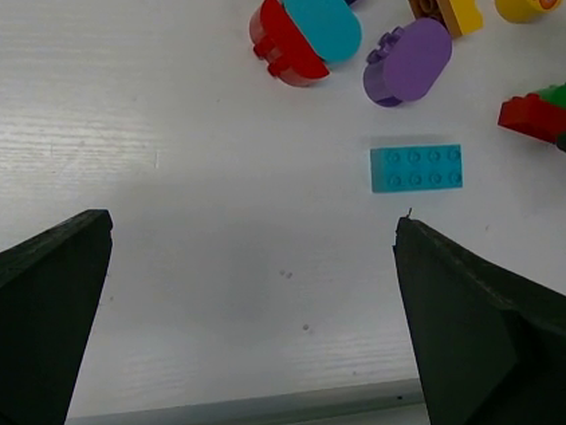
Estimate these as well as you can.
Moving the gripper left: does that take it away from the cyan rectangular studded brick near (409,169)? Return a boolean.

True

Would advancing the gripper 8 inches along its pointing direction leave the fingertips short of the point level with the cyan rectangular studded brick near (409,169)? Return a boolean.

False

